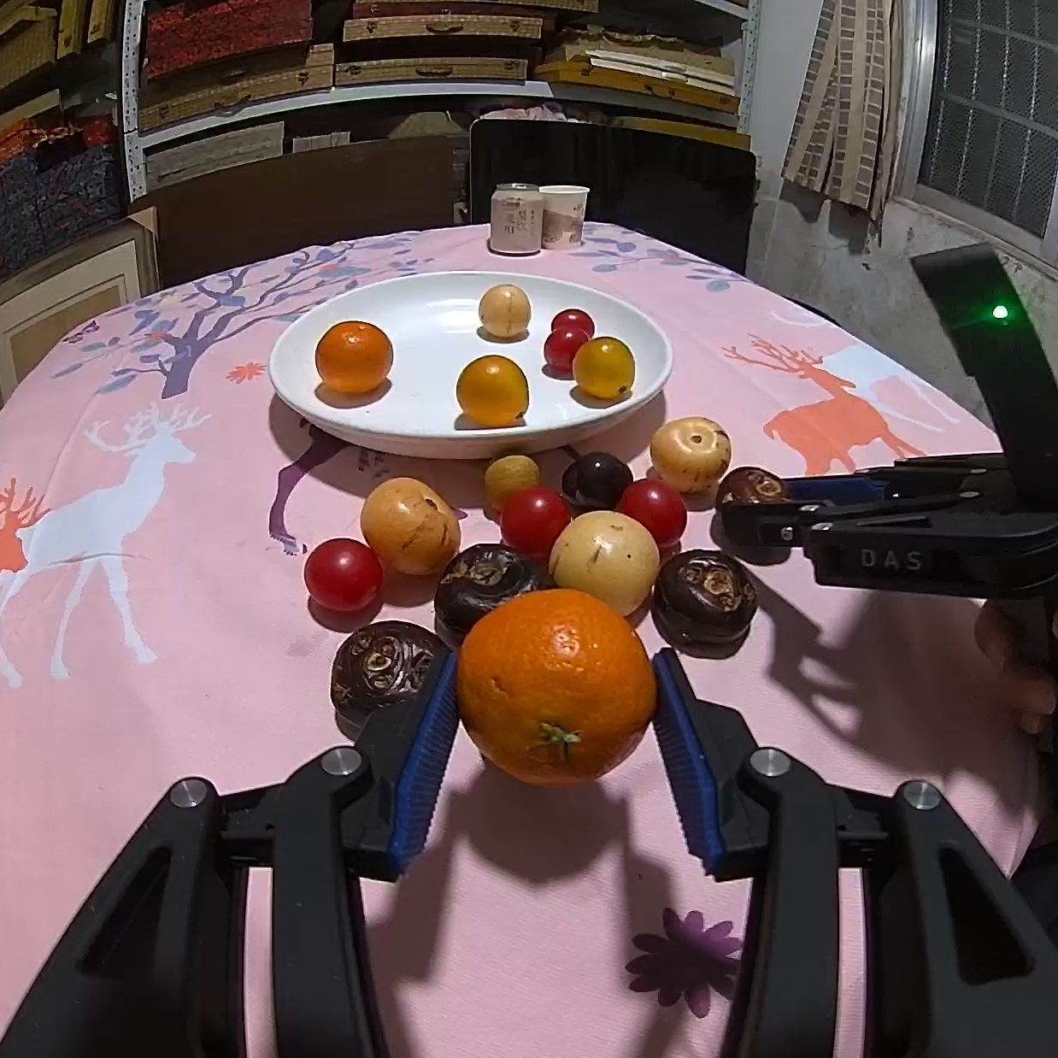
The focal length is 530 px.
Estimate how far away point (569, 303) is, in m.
0.397
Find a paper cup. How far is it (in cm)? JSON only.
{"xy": [563, 203], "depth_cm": 57.7}
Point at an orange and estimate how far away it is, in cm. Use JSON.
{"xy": [554, 673], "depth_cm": 10.1}
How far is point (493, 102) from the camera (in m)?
1.144
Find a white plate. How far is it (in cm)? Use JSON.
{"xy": [431, 323], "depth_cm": 38.4}
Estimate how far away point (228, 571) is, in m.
0.202
